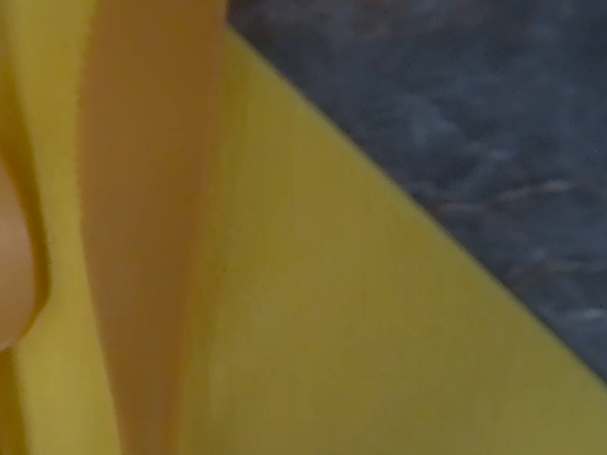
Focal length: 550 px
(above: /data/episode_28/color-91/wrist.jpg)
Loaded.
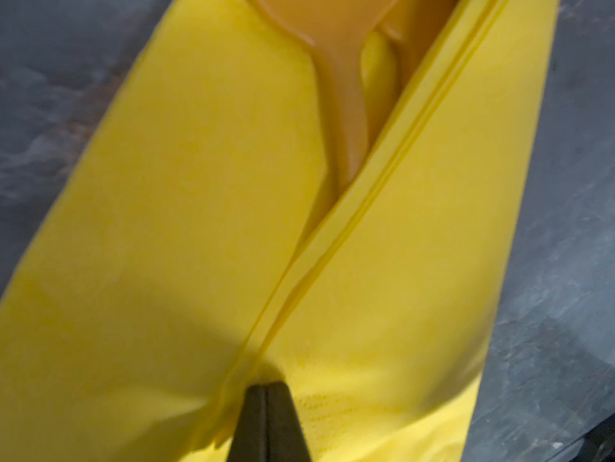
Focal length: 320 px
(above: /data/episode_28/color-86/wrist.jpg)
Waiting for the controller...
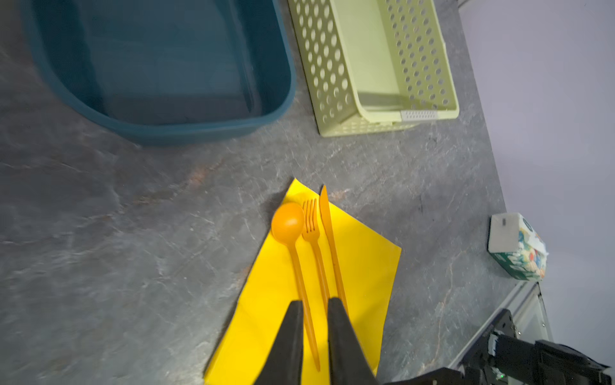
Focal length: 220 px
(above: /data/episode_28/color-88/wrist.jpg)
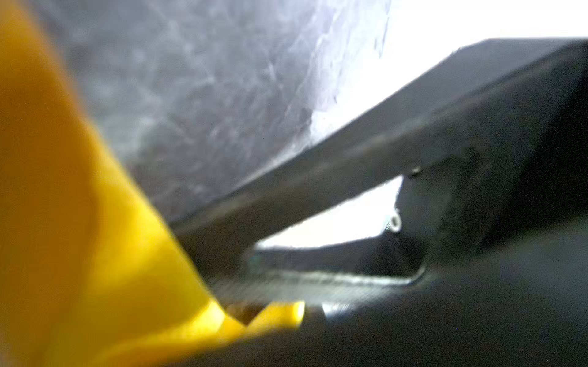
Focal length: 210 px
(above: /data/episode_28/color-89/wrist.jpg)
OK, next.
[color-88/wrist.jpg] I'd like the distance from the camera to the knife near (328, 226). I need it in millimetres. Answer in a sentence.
From where the picture was taken, the knife near (328, 226) is about 271 millimeters away.
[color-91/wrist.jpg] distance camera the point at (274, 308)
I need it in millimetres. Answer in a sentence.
In camera coordinates, the point at (274, 308) has a depth of 71 millimeters.
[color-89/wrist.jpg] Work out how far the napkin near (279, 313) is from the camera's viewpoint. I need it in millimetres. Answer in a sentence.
The napkin near (279, 313) lies at roughly 65 millimeters from the camera.
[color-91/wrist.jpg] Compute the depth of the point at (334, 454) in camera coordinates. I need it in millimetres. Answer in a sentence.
Judging by eye, the point at (334, 454) is 80 millimeters from the camera.
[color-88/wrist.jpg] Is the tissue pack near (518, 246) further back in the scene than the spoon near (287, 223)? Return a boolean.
true
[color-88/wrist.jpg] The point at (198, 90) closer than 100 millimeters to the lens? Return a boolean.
false
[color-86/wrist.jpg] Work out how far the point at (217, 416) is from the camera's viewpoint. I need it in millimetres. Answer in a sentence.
The camera sees the point at (217, 416) at a depth of 84 millimeters.
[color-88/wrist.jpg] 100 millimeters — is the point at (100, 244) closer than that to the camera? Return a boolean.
false
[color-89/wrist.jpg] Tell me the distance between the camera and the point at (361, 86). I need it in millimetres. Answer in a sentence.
Looking through the camera, the point at (361, 86) is about 83 millimeters away.
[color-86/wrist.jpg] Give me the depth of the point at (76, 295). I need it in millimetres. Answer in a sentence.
The distance from the camera to the point at (76, 295) is 58 millimeters.
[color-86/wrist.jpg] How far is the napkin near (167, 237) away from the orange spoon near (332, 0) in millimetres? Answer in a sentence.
The orange spoon near (332, 0) lies at a distance from the napkin near (167, 237) of about 53 millimeters.
